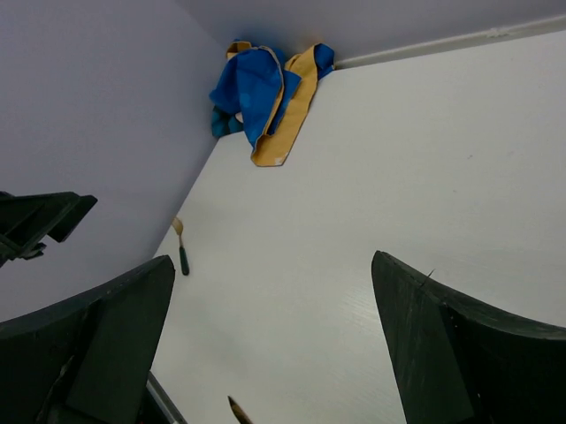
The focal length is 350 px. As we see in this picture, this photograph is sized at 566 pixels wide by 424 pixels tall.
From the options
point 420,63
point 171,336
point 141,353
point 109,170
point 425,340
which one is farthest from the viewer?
point 109,170

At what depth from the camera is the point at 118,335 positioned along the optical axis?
0.099 meters

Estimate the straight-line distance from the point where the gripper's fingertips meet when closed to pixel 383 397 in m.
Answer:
0.302

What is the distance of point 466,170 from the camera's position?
1.394ft

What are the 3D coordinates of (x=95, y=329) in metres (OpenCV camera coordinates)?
(-0.048, 0.029, 0.087)

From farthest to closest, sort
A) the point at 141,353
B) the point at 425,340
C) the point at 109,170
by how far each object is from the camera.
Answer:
the point at 109,170 > the point at 141,353 > the point at 425,340

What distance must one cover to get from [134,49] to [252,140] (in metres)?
0.336

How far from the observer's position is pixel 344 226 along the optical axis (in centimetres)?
51.0

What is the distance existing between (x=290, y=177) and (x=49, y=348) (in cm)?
58.5

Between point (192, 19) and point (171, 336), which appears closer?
point (171, 336)

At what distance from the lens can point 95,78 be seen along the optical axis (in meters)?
0.730

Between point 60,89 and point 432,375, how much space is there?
0.833 metres

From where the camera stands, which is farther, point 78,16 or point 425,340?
point 78,16

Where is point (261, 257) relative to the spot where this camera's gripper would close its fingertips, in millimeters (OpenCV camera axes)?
(-35, 54, 447)

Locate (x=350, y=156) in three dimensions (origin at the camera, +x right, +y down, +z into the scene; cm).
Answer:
(10.7, -9.4, 56.8)

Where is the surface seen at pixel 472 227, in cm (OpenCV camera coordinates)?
(21.1, 1.5, 38.9)

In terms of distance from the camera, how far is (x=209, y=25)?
85.3cm

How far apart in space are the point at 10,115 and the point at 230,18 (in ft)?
1.643

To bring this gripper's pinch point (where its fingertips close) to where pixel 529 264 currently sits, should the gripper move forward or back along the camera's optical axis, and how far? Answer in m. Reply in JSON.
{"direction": "forward", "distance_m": 0.189}

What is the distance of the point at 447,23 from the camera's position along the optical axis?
1.792ft

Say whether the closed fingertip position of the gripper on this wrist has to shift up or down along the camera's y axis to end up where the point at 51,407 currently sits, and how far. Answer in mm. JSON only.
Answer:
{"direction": "down", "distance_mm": 21}

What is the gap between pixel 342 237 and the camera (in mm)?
501

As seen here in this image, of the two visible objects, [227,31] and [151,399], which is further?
[227,31]

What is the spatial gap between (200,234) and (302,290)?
13.19 inches

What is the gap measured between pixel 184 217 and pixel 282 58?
432 millimetres

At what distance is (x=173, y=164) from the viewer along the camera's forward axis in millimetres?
868

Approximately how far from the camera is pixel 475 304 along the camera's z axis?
8.9 centimetres
